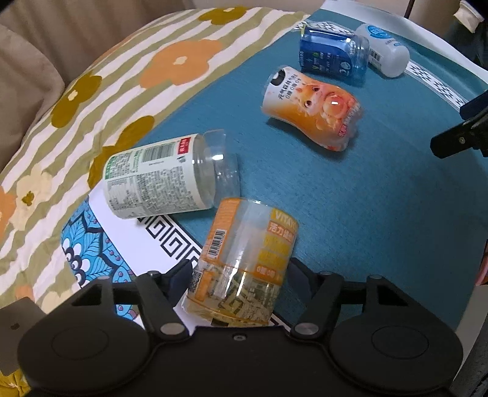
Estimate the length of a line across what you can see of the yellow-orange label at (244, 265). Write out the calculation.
Actual size: about 5.2 cm
Edges: (202, 251), (283, 279)
Size in pixels = sqrt((283 - 202)^2 + (279 - 251)^2) = 86 px
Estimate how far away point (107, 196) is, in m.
0.16
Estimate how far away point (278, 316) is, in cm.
16.3
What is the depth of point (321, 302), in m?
0.08
